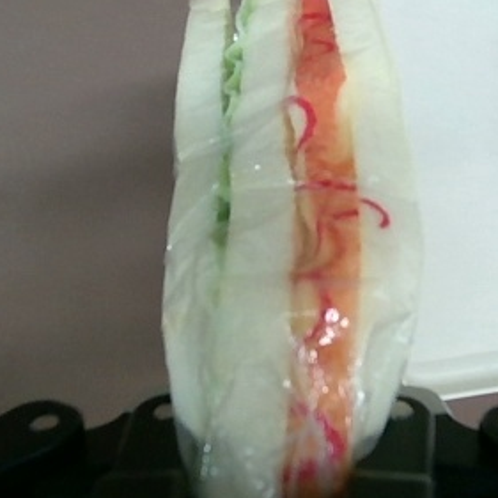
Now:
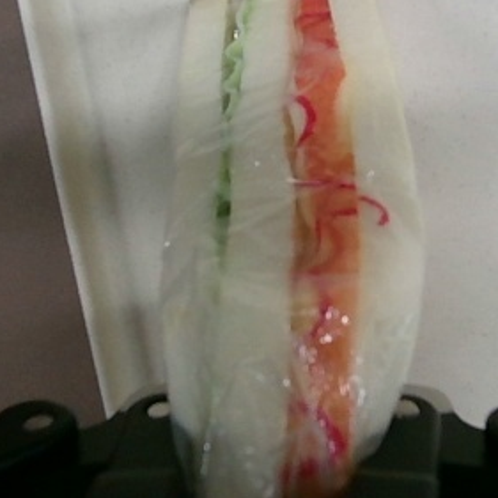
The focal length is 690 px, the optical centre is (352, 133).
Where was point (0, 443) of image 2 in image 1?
on the gripper
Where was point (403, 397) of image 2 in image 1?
on the gripper
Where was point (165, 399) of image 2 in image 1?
on the gripper
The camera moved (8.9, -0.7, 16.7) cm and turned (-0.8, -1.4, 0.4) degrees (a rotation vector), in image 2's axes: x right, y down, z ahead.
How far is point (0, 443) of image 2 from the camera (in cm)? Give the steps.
Same point in image 1: it moves with the camera, so can't triangulate
Depth ~ 10.6 cm
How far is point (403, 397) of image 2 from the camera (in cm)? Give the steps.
Same point in image 1: it moves with the camera, so can't triangulate
Depth ~ 12.1 cm
